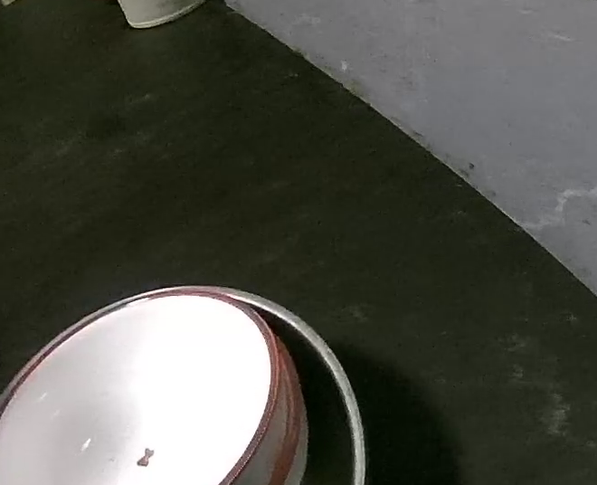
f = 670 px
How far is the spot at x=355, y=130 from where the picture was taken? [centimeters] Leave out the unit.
33
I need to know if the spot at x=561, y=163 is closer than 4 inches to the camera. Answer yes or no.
No.
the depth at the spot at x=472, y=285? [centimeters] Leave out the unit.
25
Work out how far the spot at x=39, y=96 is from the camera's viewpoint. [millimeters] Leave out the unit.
466
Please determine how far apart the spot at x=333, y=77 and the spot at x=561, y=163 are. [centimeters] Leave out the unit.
17
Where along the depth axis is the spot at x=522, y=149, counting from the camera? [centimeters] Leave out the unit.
25
